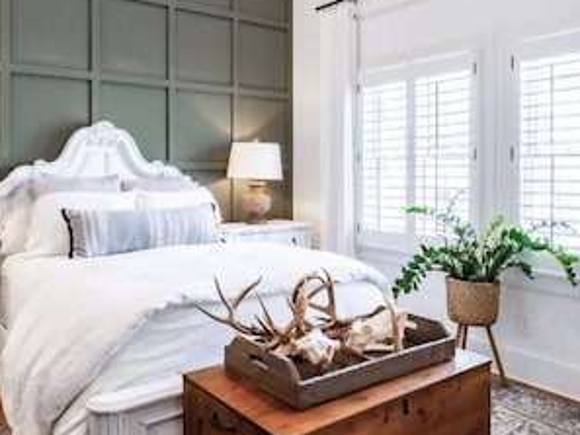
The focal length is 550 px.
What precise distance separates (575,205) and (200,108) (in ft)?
8.56

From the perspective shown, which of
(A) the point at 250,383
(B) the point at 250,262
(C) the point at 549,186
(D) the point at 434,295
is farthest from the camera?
(D) the point at 434,295

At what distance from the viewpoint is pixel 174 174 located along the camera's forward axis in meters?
3.91

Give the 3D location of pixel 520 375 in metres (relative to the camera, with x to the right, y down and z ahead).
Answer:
(1.30, 0.88, 3.39)

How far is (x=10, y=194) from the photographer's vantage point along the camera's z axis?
3220 mm

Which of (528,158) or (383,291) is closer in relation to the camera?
(383,291)

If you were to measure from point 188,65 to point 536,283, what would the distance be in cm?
278

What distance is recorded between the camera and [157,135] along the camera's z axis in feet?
13.1

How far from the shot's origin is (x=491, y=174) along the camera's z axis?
3.40m

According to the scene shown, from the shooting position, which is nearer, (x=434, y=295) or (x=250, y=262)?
(x=250, y=262)

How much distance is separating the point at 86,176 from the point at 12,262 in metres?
0.81

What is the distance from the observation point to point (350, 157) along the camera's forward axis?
13.8 feet

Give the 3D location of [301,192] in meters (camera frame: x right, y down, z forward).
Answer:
(0.08, -0.24, 4.78)

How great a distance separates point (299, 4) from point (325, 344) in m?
3.66

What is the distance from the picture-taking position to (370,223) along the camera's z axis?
4158 mm

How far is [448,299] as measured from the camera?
10.3ft

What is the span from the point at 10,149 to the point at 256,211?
181 cm

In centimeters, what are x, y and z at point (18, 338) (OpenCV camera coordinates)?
(-105, 46, 210)

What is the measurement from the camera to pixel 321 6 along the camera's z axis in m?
4.36

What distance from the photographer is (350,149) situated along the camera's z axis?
420 centimetres

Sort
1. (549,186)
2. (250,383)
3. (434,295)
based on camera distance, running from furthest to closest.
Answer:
1. (434,295)
2. (549,186)
3. (250,383)

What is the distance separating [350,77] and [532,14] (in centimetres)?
134

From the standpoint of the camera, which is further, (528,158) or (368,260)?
(368,260)
